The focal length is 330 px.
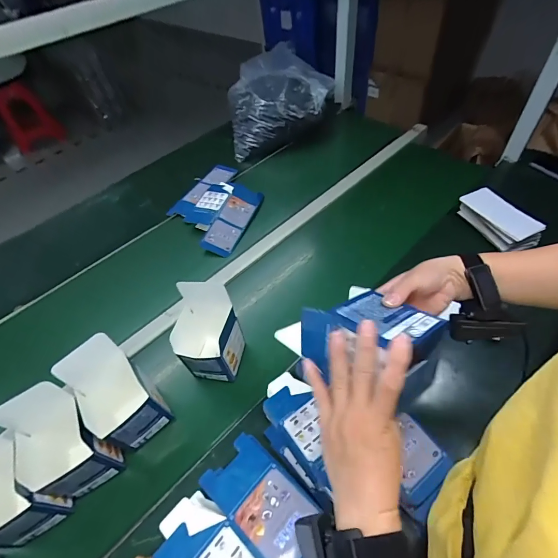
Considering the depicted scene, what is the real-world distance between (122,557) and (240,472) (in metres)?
0.203

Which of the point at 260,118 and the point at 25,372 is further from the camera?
the point at 260,118

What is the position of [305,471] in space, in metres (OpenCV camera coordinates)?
(0.037, 0.273, 0.469)

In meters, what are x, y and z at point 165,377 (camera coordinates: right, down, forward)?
(-0.213, 0.184, 0.616)

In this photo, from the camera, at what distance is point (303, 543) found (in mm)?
293

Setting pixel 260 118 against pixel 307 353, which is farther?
pixel 260 118

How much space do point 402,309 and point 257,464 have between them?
27.3 cm

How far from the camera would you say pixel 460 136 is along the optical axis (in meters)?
1.437

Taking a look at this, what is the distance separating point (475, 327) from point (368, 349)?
0.533 feet

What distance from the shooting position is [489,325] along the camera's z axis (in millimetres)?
368

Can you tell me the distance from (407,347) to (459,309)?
0.517ft

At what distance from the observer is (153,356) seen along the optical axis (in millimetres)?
631

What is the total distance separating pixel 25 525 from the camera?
0.437 meters

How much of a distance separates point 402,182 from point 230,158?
51.6cm

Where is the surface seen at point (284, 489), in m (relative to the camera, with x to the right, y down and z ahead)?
(0.007, 0.258, 0.403)

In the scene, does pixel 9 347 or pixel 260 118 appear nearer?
pixel 9 347

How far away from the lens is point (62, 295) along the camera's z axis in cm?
71.0

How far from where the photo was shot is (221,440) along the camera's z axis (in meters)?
0.523

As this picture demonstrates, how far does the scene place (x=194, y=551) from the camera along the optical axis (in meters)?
0.368

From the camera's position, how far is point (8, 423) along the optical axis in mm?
426

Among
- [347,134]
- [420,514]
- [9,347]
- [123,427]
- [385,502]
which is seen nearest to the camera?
[385,502]

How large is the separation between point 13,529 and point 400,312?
56.6 cm

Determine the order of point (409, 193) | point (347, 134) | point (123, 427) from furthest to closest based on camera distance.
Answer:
point (347, 134)
point (409, 193)
point (123, 427)
